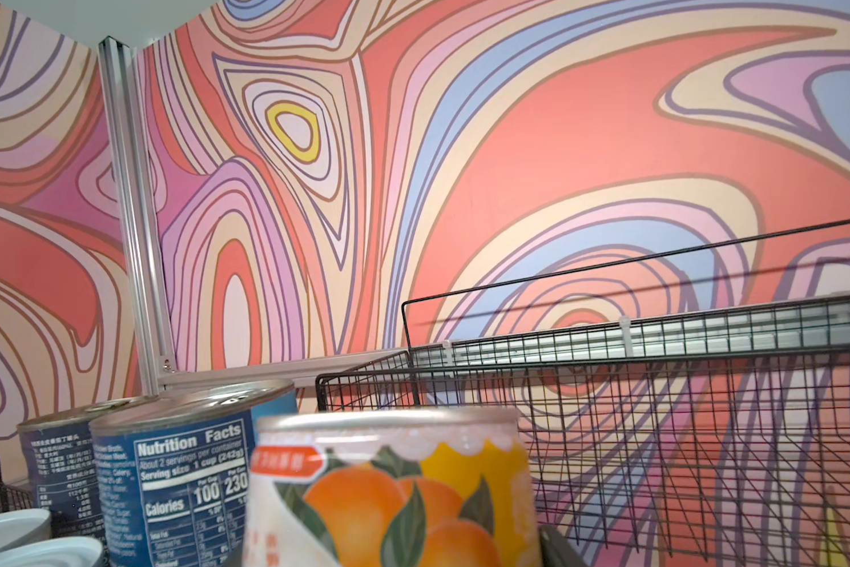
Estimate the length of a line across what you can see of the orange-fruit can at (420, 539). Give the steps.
True span ~ 5.5 cm
Opposite edges: (244, 539), (537, 539)
Apparent span = 537 - 244 = 293 px
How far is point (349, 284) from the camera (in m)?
0.47
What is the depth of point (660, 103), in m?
0.33
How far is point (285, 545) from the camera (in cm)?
6.6
